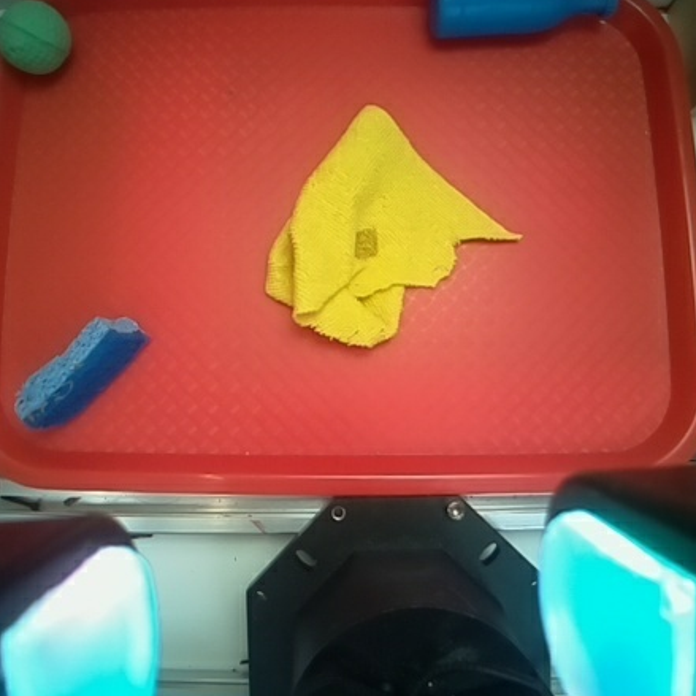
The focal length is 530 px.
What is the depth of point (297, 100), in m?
0.314
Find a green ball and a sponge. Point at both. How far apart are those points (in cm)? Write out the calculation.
Green ball: pixel (34, 35), depth ~ 28.6 cm
Sponge: pixel (80, 373), depth ~ 26.9 cm
Difference in the image plane ~ 19.9 cm
Depth difference = 28.6 - 26.9 = 1.7 cm
Straight-line distance = sqrt(difference in the image plane**2 + depth difference**2) = sqrt(19.9**2 + 1.7**2) = 20.0 cm
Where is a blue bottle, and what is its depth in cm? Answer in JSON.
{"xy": [514, 5], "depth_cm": 29.2}
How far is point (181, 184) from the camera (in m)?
0.309
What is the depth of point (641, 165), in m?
0.313
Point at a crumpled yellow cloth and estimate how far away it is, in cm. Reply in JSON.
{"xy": [370, 229], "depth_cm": 30.3}
